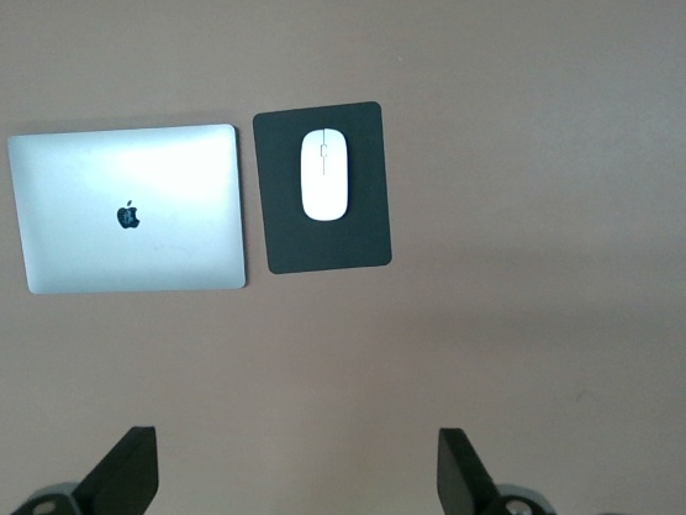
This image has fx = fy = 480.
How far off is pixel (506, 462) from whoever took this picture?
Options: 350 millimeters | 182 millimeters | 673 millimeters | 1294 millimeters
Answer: 673 millimeters
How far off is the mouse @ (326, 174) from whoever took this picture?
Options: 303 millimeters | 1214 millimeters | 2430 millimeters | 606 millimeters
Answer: 606 millimeters
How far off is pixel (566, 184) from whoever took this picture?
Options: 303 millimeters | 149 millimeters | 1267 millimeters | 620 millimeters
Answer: 620 millimeters
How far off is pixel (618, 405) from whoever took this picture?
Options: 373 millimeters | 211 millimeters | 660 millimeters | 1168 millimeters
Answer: 660 millimeters
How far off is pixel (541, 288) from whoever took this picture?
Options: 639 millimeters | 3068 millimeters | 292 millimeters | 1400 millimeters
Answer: 639 millimeters
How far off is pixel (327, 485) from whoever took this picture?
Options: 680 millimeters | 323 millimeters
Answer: 680 millimeters
